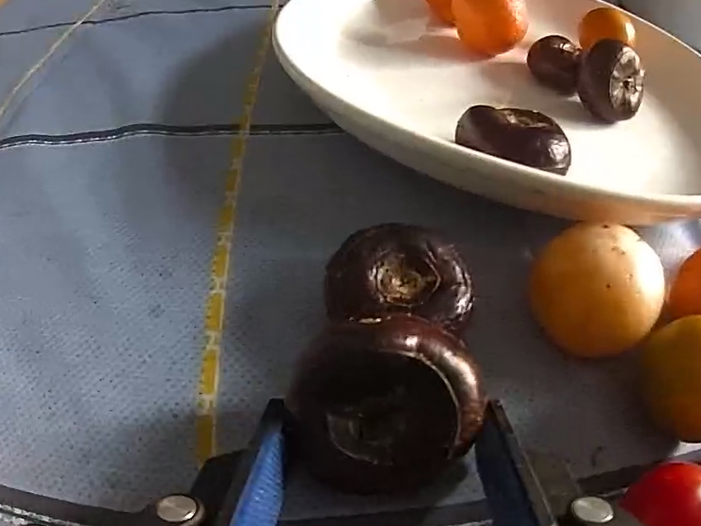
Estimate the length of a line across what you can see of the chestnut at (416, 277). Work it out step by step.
True span ≈ 4.0 cm
Opposite edges: (326, 267), (472, 284)
Apparent span = √((472 − 326)² + (284 − 267)²) = 147 px
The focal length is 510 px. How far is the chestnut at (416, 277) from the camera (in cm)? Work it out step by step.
Depth = focal length × true span ÷ apparent span = 510 × 4.0 ÷ 147 = 13.9 cm
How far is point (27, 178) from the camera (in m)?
0.184
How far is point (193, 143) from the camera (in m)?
0.203
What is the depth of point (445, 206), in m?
0.187
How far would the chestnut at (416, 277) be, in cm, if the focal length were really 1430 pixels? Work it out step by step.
Depth = focal length × true span ÷ apparent span = 1430 × 4.0 ÷ 147 = 38.9 cm
